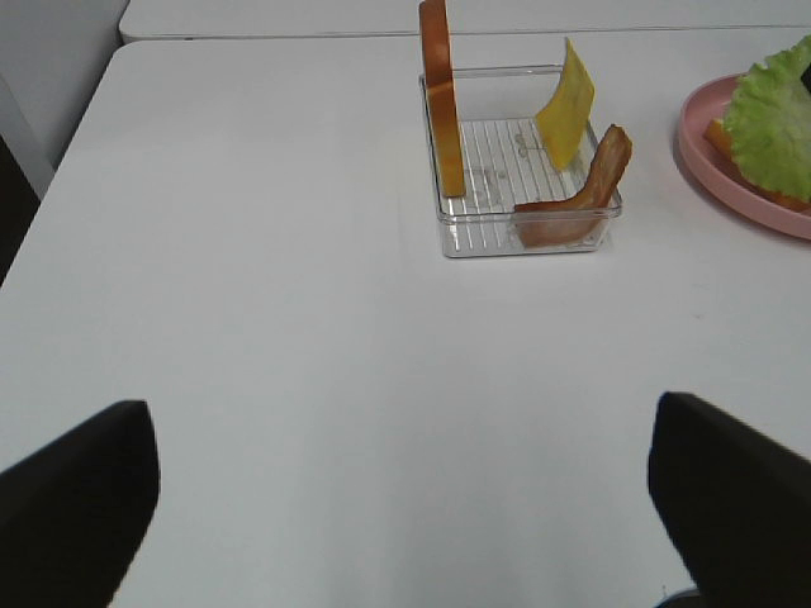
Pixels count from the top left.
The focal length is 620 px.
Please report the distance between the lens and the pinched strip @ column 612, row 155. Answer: 18.2 inches
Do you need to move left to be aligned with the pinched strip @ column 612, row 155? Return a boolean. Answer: false
